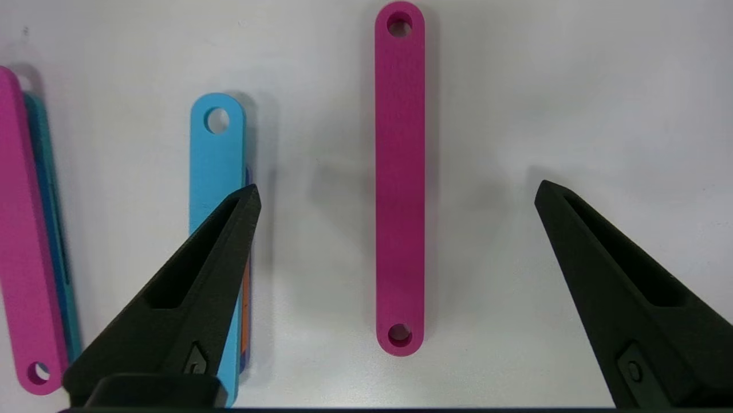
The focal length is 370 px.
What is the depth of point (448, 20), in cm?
13.7
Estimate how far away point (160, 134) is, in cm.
14.8
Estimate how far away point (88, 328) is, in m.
0.156
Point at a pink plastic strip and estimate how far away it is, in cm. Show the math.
Pixel: (401, 23)
Opposite edges: (375, 178), (424, 178)
Apparent size = 424 - 375 = 49 px
Actual size ≈ 1.7 cm
Distance from the camera = focal length · actual size / apparent size = 370 · 1.7 / 49 = 12.8 cm
